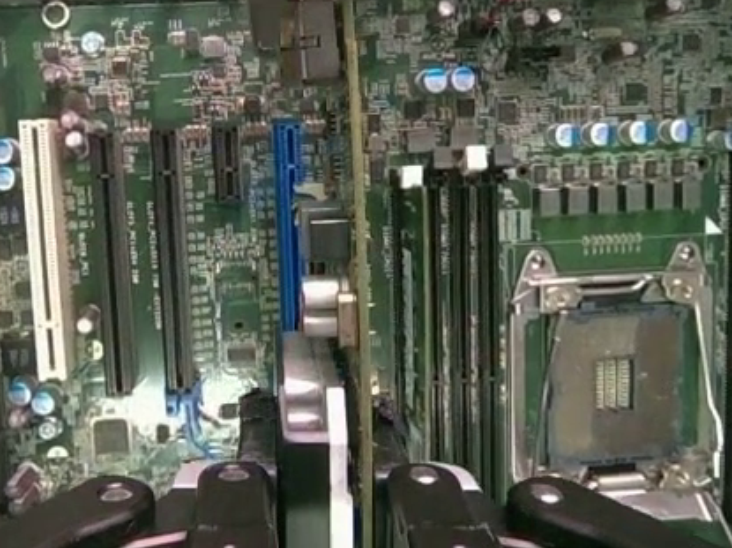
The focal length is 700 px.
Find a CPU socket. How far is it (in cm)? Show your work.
Position in the image: (611, 388)
Edge pixels: (509, 369), (710, 363)
Size in pixels = √((710 − 509)² + (369 − 363)²) = 201 px
Actual size ≈ 7.4 cm
Distance from the camera = focal length × actual size ÷ size in pixels = 700 × 7.4 ÷ 201 = 25.8 cm
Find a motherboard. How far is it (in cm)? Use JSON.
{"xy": [595, 194], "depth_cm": 24.2}
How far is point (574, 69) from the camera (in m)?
0.242
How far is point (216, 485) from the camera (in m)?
0.102
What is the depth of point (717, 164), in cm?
24.8
